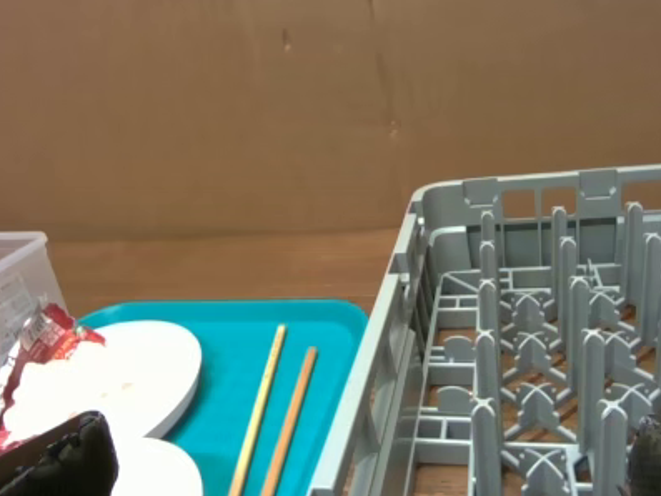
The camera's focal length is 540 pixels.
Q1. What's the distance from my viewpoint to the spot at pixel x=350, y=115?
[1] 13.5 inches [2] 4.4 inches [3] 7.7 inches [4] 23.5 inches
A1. 4

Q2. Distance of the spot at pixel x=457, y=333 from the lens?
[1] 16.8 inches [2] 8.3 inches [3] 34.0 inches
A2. 1

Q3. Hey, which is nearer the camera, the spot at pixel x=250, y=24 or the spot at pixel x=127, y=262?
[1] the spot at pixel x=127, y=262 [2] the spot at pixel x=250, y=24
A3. 2

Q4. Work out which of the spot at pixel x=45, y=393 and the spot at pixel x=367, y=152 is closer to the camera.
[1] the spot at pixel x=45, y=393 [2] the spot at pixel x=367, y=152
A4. 1

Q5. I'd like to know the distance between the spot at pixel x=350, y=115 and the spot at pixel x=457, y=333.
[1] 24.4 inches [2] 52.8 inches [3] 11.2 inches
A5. 3

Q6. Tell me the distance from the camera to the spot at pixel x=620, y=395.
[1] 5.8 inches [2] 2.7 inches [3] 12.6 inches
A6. 3

